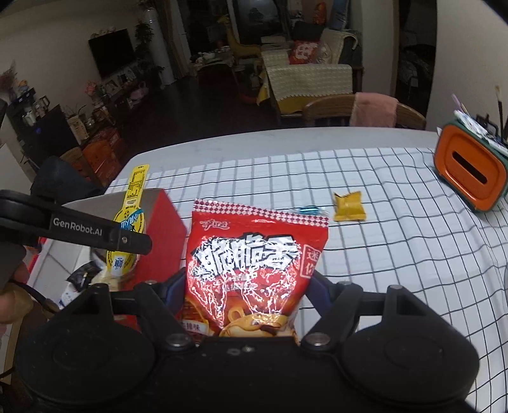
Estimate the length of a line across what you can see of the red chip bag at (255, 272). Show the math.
Real span ~ 7.0 cm
Edges: (186, 263), (309, 280)
Span in pixels = sqrt((309 - 186)**2 + (280 - 263)**2) = 124 px
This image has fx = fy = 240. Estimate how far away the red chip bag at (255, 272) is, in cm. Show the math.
Depth = focal length * real span / span in pixels = 240 * 7.0 / 124 = 13.5 cm
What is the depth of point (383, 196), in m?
0.405
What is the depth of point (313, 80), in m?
1.617
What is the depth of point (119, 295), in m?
0.083
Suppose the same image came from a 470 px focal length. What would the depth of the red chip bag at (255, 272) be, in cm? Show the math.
Depth = focal length * real span / span in pixels = 470 * 7.0 / 124 = 26.5 cm
